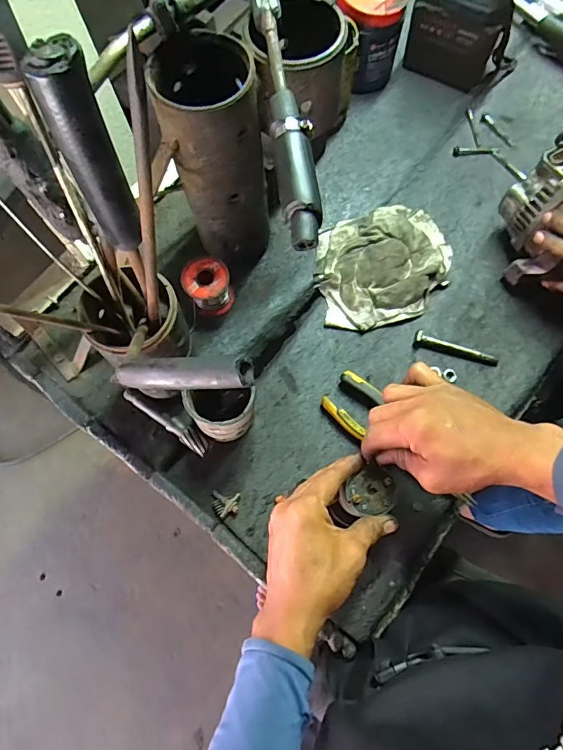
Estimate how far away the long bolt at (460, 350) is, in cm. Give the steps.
Endpoints: (413, 341), (498, 361)
Physical size ≈ 10.6 cm
Size in pixels = sqrt((498 - 413)^2 + (361 - 341)^2) = 87 px
Focal length ≈ 440 px
Distance = focal length * physical size / size in pixels = 440 * 10.6 / 87 = 53.6 cm
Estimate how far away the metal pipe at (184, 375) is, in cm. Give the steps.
Endpoints: (115, 376), (253, 371)
Physical size ≈ 7.6 cm
Size in pixels = sqrt((253 - 115)^2 + (376 - 371)^2) = 138 px
Distance = focal length * physical size / size in pixels = 440 * 7.6 / 138 = 24.2 cm
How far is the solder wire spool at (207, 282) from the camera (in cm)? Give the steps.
Endpoints: (207, 256), (207, 315)
Physical size ≈ 7.0 cm
Size in pixels = 315 - 256 = 59 px
Distance = focal length * physical size / size in pixels = 440 * 7.0 / 59 = 52.2 cm
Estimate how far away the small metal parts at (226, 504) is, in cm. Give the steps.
Endpoints: (222, 494), (222, 520)
Physical size ≈ 2.8 cm
Size in pixels = 520 - 494 = 26 px
Distance = focal length * physical size / size in pixels = 440 * 2.8 / 26 = 47.4 cm
